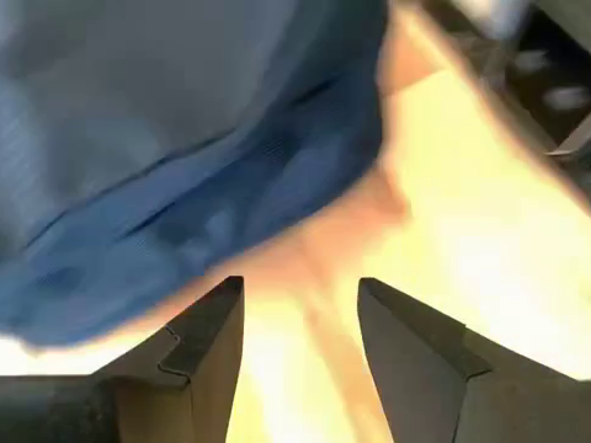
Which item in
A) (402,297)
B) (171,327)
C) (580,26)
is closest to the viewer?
(171,327)

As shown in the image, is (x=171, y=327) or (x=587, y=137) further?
(x=587, y=137)

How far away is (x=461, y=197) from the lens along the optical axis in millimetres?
175

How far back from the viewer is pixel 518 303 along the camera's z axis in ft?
0.514

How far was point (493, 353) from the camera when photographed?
67 millimetres

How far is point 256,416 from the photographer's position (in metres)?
0.158

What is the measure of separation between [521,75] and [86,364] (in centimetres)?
21.6

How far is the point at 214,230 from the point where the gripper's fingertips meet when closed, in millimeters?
57

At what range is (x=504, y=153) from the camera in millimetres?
178

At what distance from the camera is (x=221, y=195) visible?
5.97 inches

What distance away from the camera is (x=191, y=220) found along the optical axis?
152mm

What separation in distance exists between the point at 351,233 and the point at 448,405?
0.115 m

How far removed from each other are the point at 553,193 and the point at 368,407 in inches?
4.47

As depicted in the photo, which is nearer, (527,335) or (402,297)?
(402,297)

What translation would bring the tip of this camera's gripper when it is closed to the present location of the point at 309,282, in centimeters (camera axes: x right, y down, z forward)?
(0.4, 0.6, 6.3)

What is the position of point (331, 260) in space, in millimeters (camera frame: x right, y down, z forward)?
(15, 17, 175)

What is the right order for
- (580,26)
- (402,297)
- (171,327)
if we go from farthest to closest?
(580,26) > (402,297) > (171,327)

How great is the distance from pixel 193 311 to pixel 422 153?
0.461ft

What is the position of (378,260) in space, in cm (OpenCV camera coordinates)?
(3.5, 1.6, 17.1)

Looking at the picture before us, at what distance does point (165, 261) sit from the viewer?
153mm

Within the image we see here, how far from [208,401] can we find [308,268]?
0.114 metres

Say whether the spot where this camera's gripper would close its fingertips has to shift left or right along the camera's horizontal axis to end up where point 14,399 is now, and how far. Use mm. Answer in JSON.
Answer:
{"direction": "left", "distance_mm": 26}

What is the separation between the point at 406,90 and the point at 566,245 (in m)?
0.096

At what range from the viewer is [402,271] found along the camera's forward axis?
0.552 ft

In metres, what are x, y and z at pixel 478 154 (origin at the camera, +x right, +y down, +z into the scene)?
(0.079, -0.029, 0.180)

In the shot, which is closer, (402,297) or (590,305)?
(402,297)

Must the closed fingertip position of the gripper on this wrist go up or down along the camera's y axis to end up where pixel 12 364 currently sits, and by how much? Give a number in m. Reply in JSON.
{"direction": "down", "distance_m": 0.049}
